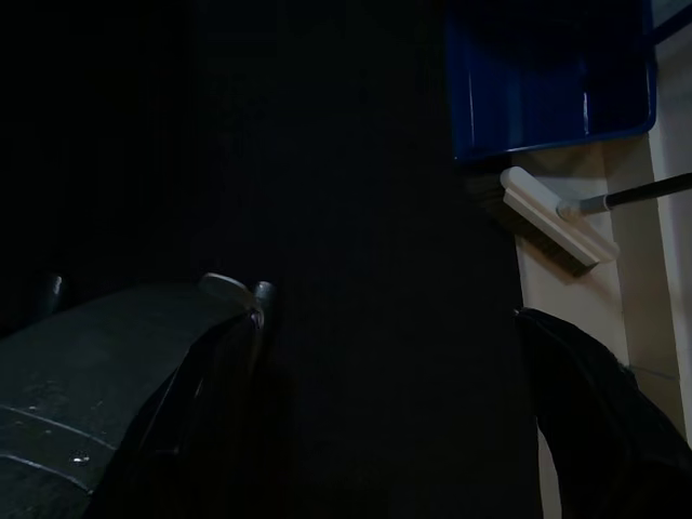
the surface at x=660, y=328 distance from lens ... 0.583 meters
Euclidean the surface at x=241, y=213–the surface at x=462, y=249 ... 0.301 meters
the surface at x=394, y=173 range from camera ... 0.593 meters
estimated depth of the surface at x=306, y=32 ... 0.574 meters
depth reading for the surface at x=629, y=253 ... 0.613 meters
lens-to-surface at x=462, y=249 distance ... 0.608 meters
Euclidean the surface at x=415, y=168–the surface at x=660, y=328 ... 0.388 meters
